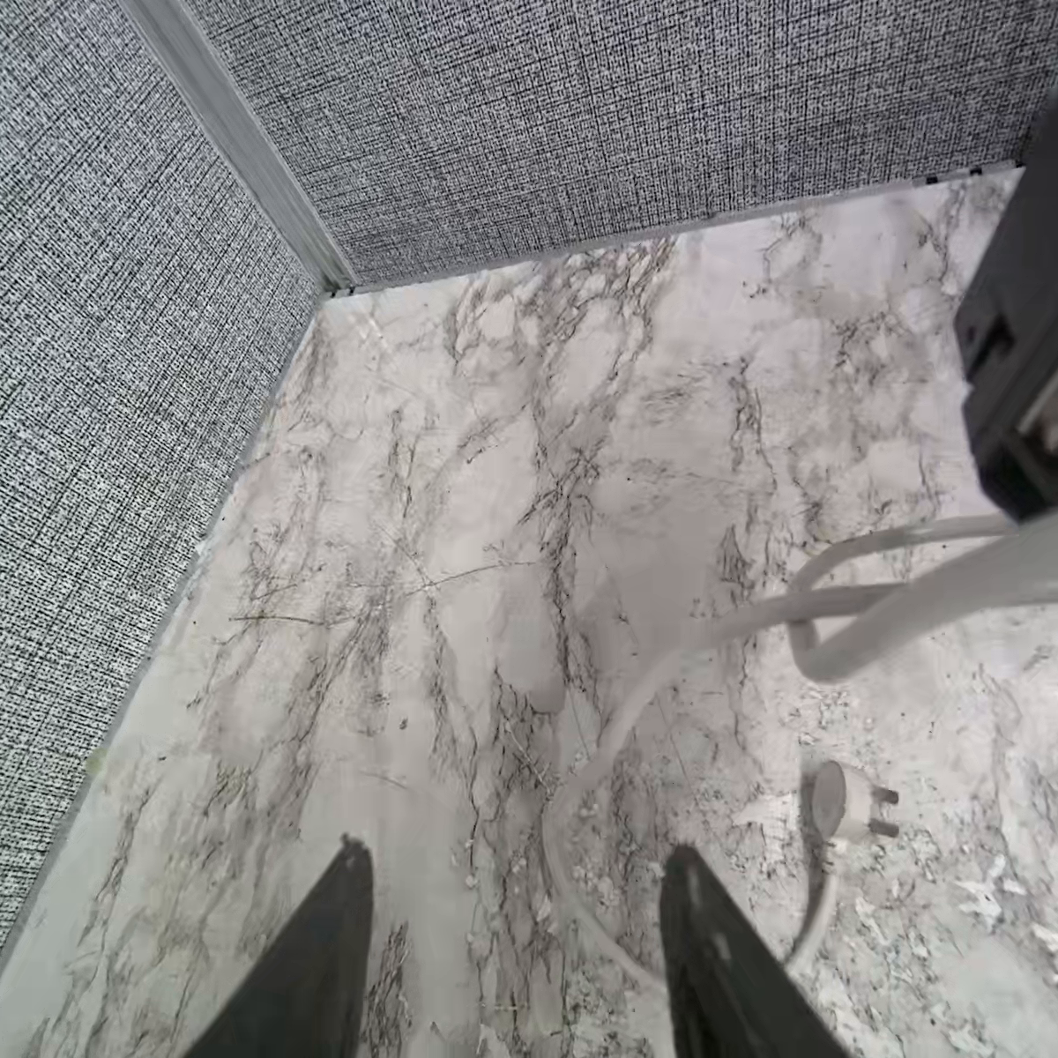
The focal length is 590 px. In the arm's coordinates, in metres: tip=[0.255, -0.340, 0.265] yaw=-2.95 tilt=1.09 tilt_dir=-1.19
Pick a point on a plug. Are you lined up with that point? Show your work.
Plug: at (832, 797)
Spot straight below the gripper: (678, 933)
Error right in the picture ≈ 0.085 m
Error up in the picture ≈ 0.054 m
Picture right, in the arm's axes = (cos(yaw), sin(yaw)) = (cos(-2.95), sin(-2.95)) = (-0.982, -0.190)
Picture up, in the arm's axes = (-sin(yaw), cos(yaw)) = (0.190, -0.982)
Move = error right × picture right + error up × picture up = 0.085 × (-0.982, -0.190) + 0.054 × (0.190, -0.982) = (-0.073, -0.069) m
Target = tip + move = (0.255, -0.340) + (-0.073, -0.069) = (0.182, -0.409) m
Distance to move = √((-0.073)² + (-0.069)²) = 0.100 m
Lined up (within 0.02 m)? 0.100 ≥ 0.02, so no
